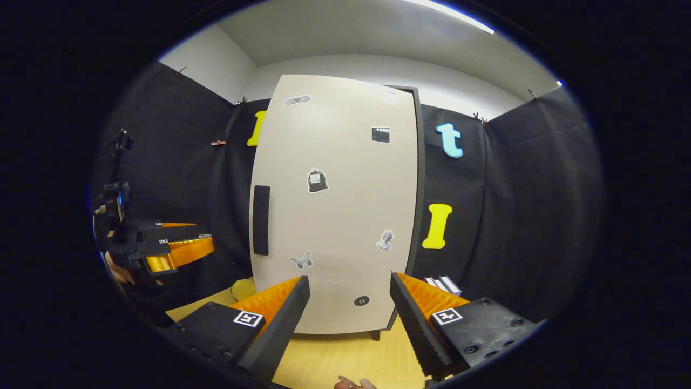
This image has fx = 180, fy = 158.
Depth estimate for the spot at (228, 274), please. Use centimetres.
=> Estimated at 87.5 centimetres.
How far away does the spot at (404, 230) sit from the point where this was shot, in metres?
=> I'd say 0.363 metres.
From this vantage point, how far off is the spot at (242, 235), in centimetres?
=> Its depth is about 90.3 centimetres.
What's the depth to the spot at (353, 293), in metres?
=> Approximately 0.352 metres.
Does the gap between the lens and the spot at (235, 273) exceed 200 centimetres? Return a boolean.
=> false
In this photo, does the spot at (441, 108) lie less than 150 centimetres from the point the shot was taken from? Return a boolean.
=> true
